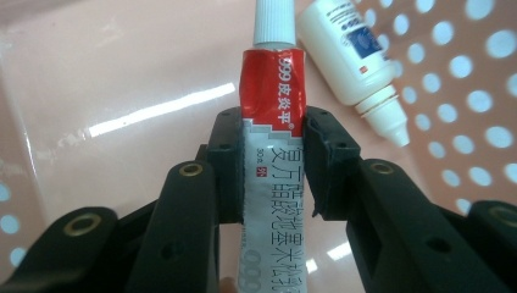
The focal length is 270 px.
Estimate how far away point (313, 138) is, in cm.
9.0
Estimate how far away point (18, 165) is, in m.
0.135
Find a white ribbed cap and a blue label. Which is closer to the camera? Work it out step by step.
White ribbed cap: pixel (273, 27), depth ≈ 8.6 cm
Blue label: pixel (361, 38), depth ≈ 12.5 cm
Depths: 8.6 < 12.5
Answer: white ribbed cap
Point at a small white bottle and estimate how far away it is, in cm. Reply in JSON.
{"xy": [354, 64], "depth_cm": 12.4}
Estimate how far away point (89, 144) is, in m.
0.142
